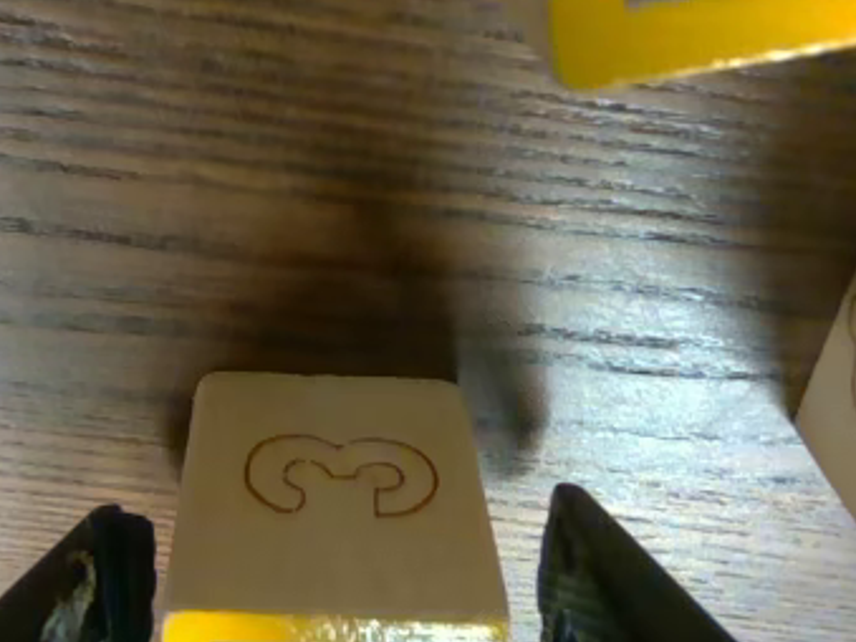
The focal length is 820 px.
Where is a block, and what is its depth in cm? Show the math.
Location: (334, 597)
Endpoints: (172, 542), (493, 542)
Size in pixels = 493 - 172 = 321 px
Real size: about 2.9 cm
Distance = focal length * real size / size in pixels = 820 * 2.9 / 321 = 7.4 cm
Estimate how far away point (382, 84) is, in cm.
7.3
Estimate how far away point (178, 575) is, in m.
0.070
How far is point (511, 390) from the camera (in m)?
0.093
